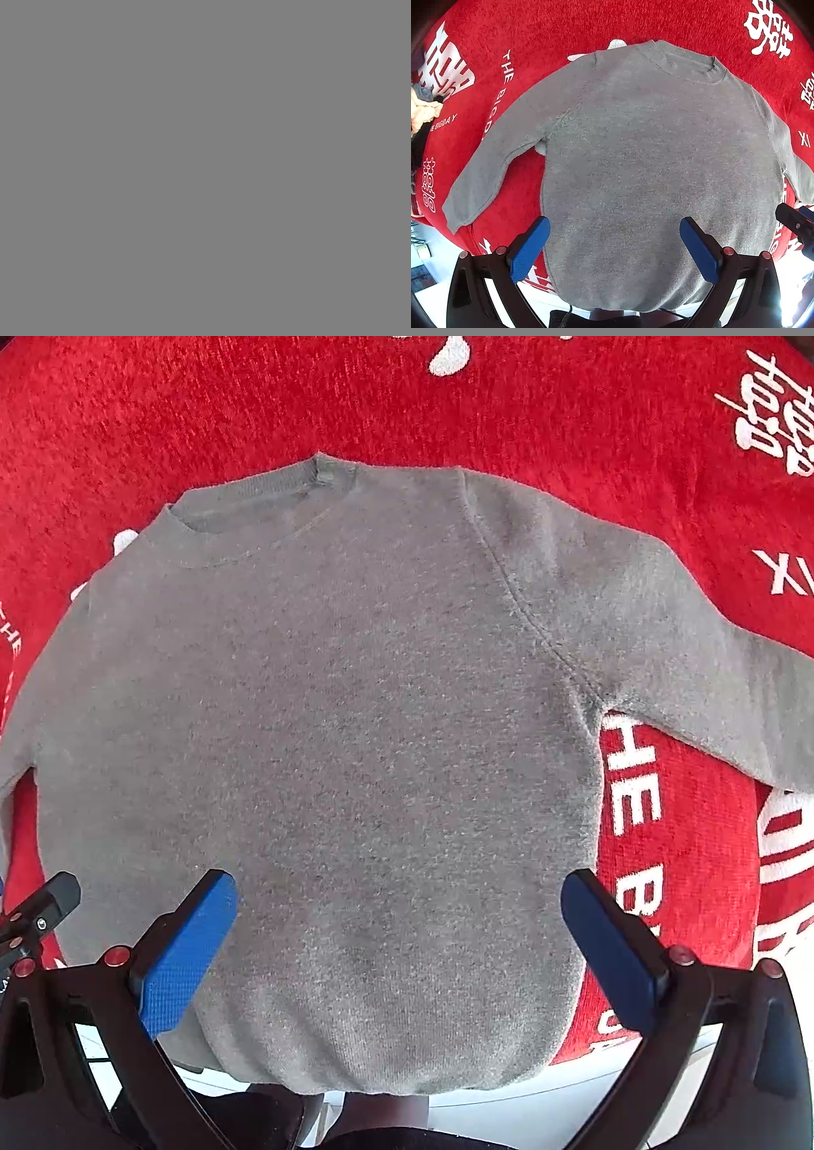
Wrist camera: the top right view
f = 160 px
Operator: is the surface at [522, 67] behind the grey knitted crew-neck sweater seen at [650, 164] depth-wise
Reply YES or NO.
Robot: YES
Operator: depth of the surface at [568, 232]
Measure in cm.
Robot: 17.4 cm
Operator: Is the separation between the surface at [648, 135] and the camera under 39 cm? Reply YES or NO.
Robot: YES
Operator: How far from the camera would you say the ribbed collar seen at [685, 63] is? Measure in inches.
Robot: 8.1 in
